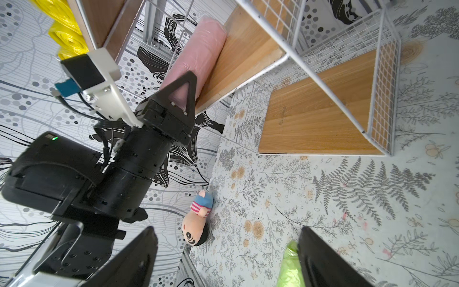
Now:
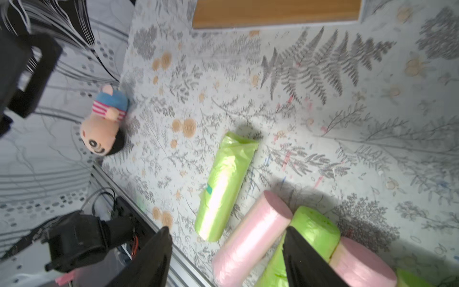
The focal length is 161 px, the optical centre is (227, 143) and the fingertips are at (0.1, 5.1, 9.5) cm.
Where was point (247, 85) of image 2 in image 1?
[303, 198]
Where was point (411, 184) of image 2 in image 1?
out of view
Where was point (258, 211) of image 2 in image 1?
out of view
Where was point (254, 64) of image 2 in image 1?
[307, 181]
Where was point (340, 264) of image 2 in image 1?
out of view
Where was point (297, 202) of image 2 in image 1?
out of view
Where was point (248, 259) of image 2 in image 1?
out of view
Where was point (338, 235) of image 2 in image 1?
out of view
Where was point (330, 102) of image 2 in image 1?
[386, 224]
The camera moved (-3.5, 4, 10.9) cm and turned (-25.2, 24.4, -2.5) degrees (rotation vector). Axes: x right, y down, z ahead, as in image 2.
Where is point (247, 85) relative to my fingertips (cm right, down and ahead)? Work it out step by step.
Match in image 1: (303, 198)
Lens distortion: small, but non-square pixels can throw off triangulation
Estimated depth ≈ 27.8 cm
Right of the camera ≈ 3.4 cm
Down from the camera ≈ -9.4 cm
From the fingertips = (right, down, depth) - fingertips = (3.4, -9.4, 27.8) - (0.1, 5.1, 9.5) = (3.3, -14.5, 18.3) cm
Between the fingers? no
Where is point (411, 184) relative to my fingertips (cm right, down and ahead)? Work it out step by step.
Match in image 1: out of view, so can't triangulate
Estimated depth ≈ 17.0 cm
Right of the camera ≈ 19.5 cm
Down from the camera ≈ 4.1 cm
From the fingertips = (right, down, depth) - fingertips = (19.5, 4.1, 17.0) - (0.1, 5.1, 9.5) = (19.4, -1.0, 7.5) cm
Between the fingers? no
